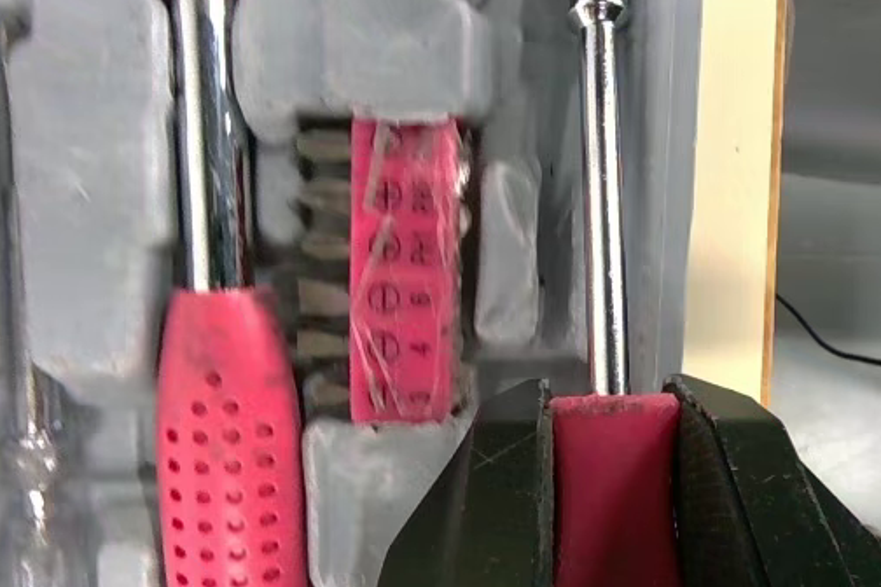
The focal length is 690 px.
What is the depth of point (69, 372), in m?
0.106
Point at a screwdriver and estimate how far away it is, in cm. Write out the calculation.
Position in the image: (231, 472)
Edge pixels: (163, 352), (285, 347)
Size in pixels = sqrt((285 - 163)**2 + (352 - 347)**2) = 122 px
Actual size ~ 1.8 cm
Distance = focal length * actual size / size in pixels = 690 * 1.8 / 122 = 10.2 cm
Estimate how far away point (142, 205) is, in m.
0.104
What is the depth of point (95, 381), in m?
0.107
